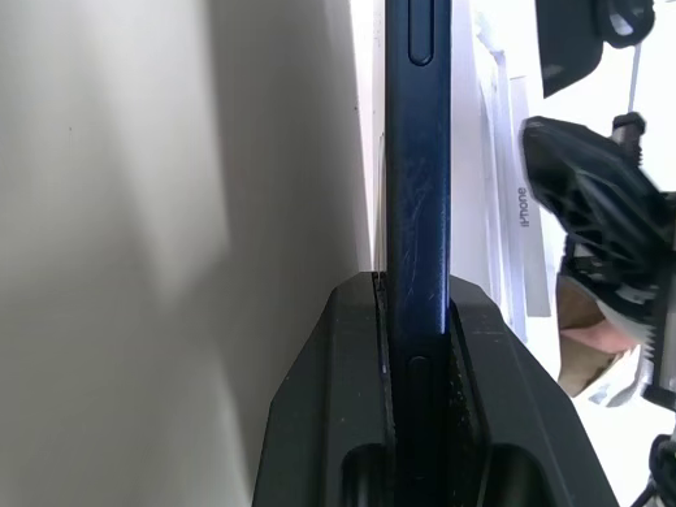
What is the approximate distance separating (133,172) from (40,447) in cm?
4.2

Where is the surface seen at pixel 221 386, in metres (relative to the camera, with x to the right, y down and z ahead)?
(-0.021, 0.024, 0.093)

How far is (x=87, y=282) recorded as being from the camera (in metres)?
0.07

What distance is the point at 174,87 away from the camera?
0.296 feet

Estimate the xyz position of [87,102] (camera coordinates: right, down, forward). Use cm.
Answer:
(-3.7, -2.3, 7.6)

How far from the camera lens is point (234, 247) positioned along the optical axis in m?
0.10

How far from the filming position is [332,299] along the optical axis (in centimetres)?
8.3

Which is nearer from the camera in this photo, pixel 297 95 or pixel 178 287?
pixel 178 287

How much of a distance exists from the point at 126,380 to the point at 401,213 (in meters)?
0.05

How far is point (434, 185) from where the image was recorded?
7.1 cm

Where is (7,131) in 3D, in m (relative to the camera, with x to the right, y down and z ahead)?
(-0.043, -0.016, 0.067)

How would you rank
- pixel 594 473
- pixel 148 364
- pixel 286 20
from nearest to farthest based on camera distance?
pixel 594 473
pixel 148 364
pixel 286 20

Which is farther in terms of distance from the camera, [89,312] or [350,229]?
[350,229]

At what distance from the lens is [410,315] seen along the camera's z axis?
7.0 cm

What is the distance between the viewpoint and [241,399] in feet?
0.32

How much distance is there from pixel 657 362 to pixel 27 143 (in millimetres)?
175

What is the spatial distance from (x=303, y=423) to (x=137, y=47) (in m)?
0.07

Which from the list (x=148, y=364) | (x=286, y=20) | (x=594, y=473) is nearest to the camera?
(x=594, y=473)

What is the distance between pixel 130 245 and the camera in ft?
0.27

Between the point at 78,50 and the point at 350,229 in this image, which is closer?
the point at 78,50

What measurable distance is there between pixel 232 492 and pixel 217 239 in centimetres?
4.6

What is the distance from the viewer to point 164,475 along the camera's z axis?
0.269ft
